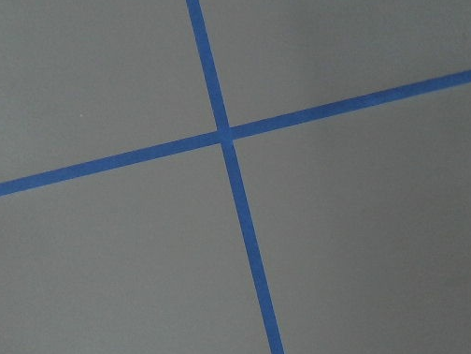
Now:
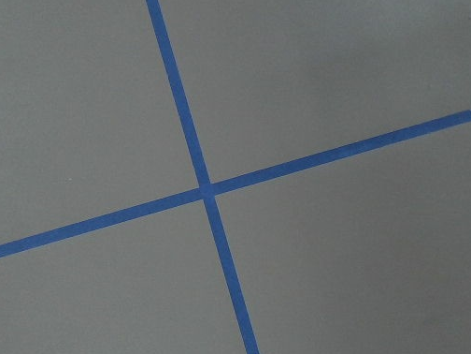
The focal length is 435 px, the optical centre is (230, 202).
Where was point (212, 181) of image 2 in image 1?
[231, 124]
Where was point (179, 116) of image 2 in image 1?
[200, 54]
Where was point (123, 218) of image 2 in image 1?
[136, 159]
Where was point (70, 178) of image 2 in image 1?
[81, 114]
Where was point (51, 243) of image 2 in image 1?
[59, 181]
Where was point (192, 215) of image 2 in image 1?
[209, 160]
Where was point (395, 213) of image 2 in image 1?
[422, 167]
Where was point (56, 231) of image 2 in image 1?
[64, 170]
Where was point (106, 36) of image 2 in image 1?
out of view
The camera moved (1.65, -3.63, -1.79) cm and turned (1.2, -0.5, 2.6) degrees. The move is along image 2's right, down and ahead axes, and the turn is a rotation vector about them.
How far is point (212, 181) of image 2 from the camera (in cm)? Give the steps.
In image 1: (231, 124)
Lens distortion: small
With the camera's turn undone = (231, 124) rotated by (-1.2, 0.5, -2.6) degrees = (231, 133)
Shift in y = 133 − 181 = -48 px
Pixels from centre = 133 − 202 = -69 px
Depth = (focal length × move down − pixels from centre × move ahead) ÷ shift = (435 × (-3.63) − (-69) × (-1.79)) ÷ (-48) = (-1579.05 − 123.51) ÷ (-48) = -1702.56 ÷ (-48) = 35.5 cm
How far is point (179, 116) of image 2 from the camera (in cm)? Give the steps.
In image 1: (200, 54)
Lens distortion: small
With the camera's turn undone = (200, 54) rotated by (-1.2, 0.5, -2.6) degrees = (198, 66)
Shift in y = 66 − 116 = -50 px
Pixels from centre = 66 − 202 = -136 px
Depth = (focal length × move down − pixels from centre × move ahead) ÷ shift = (435 × (-3.63) − (-136) × (-1.79)) ÷ (-50) = (-1579.05 − 243.44) ÷ (-50) = -1822.49 ÷ (-50) = 36.4 cm
